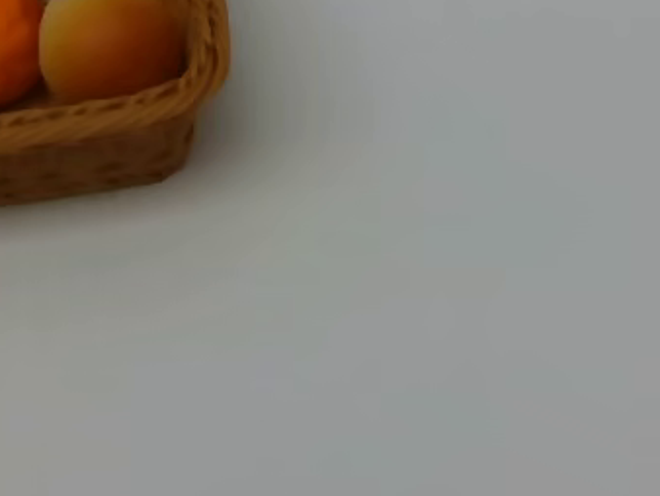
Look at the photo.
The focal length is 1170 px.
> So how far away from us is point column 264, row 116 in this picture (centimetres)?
Roughly 58.3 centimetres.
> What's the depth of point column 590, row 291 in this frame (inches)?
Maybe 19.3 inches.
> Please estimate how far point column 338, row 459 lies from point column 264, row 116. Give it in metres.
It's about 0.205 metres.
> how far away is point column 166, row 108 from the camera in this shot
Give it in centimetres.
The depth is 48.6 centimetres.
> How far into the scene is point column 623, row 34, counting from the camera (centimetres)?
60.4 centimetres, roughly.
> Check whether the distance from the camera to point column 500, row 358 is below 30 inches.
yes
